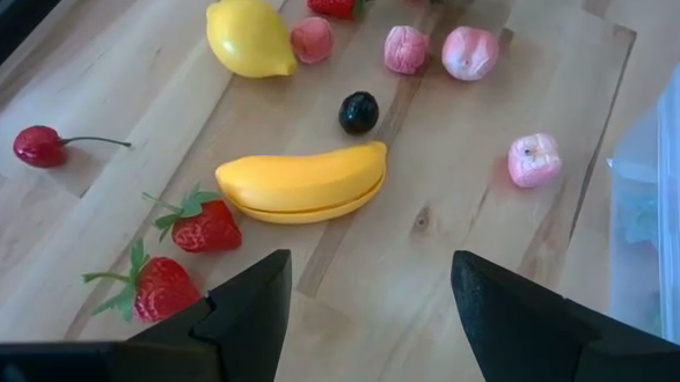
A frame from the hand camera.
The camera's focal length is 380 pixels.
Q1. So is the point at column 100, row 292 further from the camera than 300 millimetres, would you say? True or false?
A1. False.

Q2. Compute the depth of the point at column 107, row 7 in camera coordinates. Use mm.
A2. About 250 millimetres.

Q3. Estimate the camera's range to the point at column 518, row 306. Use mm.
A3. About 73 millimetres.

